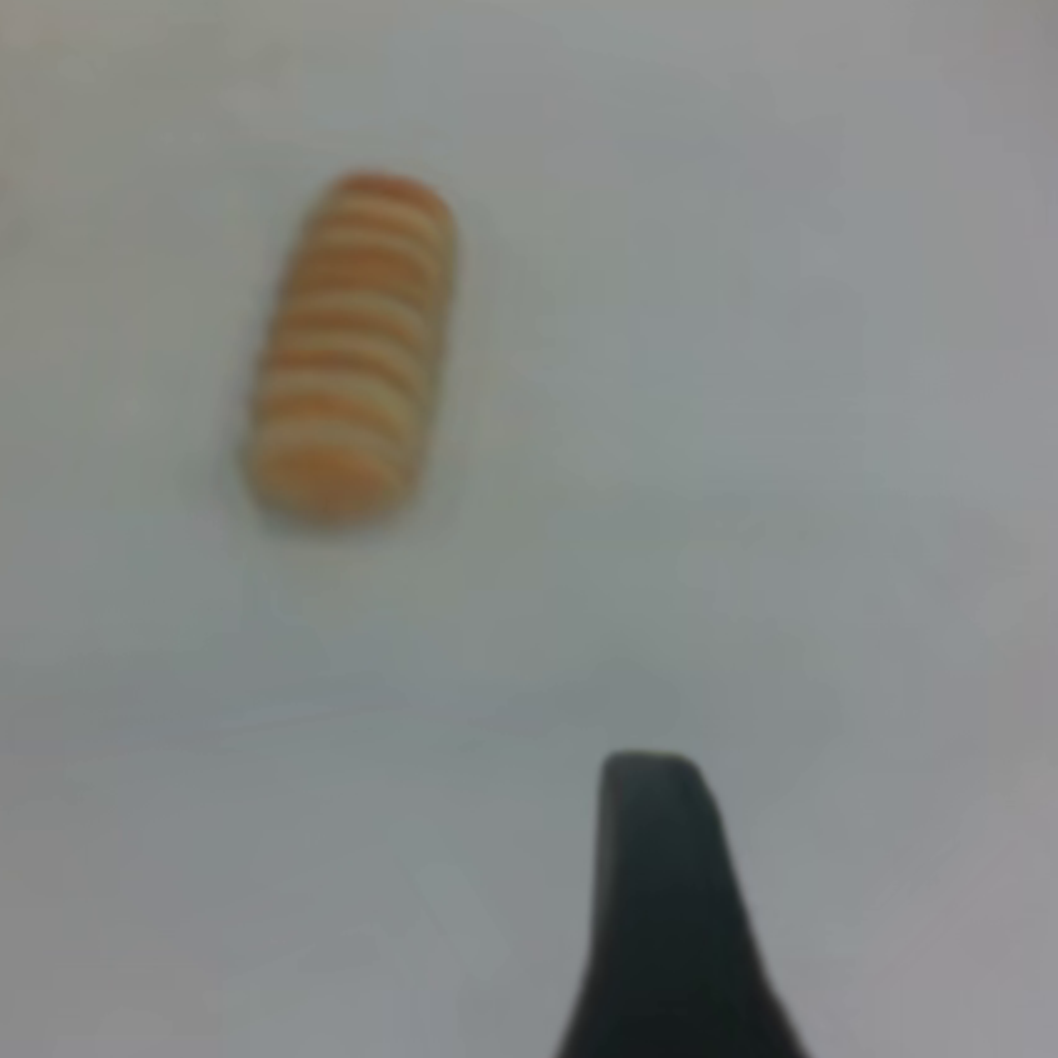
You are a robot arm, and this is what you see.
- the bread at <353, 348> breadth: 6 centimeters
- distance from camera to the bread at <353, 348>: 51 centimeters
